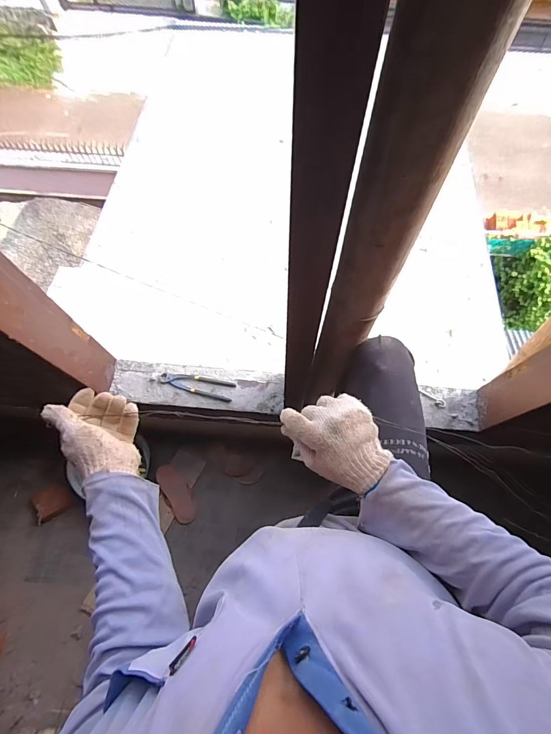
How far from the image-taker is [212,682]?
199 mm

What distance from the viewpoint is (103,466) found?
418 mm

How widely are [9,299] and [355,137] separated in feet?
2.192

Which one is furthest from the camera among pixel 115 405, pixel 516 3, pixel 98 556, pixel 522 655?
pixel 115 405

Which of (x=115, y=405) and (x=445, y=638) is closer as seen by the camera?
(x=445, y=638)

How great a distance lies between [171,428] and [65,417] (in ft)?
3.043

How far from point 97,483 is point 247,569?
202 millimetres

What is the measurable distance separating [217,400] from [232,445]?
430 mm

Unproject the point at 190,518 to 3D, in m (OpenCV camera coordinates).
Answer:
(-0.313, 0.569, 1.286)

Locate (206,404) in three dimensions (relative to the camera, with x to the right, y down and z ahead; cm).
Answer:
(-19.3, 11.2, 101.0)

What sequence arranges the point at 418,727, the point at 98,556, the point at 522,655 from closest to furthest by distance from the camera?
the point at 418,727 → the point at 522,655 → the point at 98,556

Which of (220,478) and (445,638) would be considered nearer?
(445,638)

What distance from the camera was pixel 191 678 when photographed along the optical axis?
20.8 cm

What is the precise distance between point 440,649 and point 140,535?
33.6cm

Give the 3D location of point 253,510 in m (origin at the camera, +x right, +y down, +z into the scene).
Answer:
(-0.082, 0.561, 1.327)

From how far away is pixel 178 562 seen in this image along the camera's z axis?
120.9 centimetres

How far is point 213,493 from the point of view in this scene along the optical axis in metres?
1.343

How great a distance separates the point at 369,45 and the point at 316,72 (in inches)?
1.27

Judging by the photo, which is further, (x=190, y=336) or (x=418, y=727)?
(x=190, y=336)

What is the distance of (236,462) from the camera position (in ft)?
4.527

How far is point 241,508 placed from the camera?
4.355 feet

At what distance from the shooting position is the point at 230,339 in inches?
100.60

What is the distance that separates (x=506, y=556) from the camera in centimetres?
32.8
